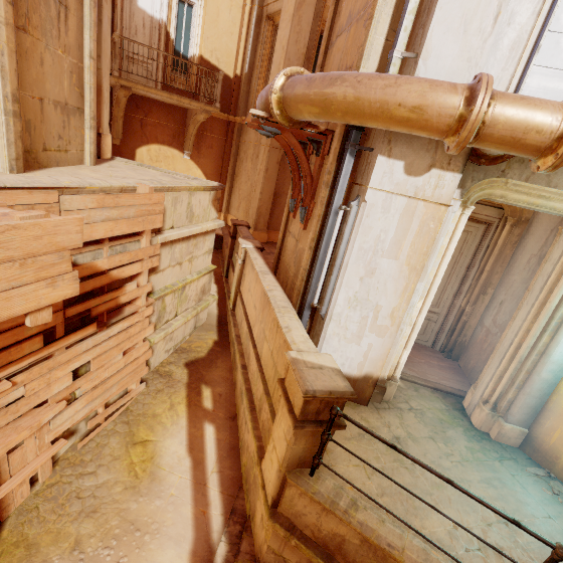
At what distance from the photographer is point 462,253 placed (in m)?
6.85

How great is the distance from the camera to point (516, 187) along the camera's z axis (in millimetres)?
4085

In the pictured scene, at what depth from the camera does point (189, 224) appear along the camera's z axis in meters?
7.10

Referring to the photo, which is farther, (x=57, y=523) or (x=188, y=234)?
(x=188, y=234)

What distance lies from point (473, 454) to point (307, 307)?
123 inches

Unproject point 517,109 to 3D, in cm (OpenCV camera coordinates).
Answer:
(222, -162, 315)

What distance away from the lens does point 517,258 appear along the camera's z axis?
609cm

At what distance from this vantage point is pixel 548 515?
3.89 metres

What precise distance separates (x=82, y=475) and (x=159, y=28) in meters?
13.8

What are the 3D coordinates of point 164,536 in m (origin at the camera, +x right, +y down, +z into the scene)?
(-1.73, 3.76, 4.57)

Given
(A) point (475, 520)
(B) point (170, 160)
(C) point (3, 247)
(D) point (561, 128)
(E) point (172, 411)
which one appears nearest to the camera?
(C) point (3, 247)

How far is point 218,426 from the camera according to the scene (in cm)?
637

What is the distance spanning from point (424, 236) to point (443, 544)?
3.37 m

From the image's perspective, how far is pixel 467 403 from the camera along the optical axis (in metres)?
5.55

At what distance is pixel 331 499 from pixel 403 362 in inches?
95.5

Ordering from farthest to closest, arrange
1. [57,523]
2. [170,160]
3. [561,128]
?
[170,160] → [57,523] → [561,128]

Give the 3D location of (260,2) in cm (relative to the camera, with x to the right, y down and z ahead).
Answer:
(-81, -1065, 1265)

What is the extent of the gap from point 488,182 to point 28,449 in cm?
709

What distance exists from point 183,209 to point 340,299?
3.97m

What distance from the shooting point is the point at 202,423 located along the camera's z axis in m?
6.33

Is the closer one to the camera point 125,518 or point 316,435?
point 316,435

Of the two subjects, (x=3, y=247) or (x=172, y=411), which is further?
(x=172, y=411)

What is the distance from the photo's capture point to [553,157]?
10.6 ft
